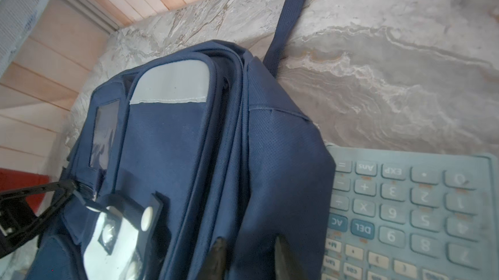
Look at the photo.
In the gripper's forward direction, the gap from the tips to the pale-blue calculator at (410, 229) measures 0.9 centimeters.
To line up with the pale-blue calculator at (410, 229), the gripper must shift right.
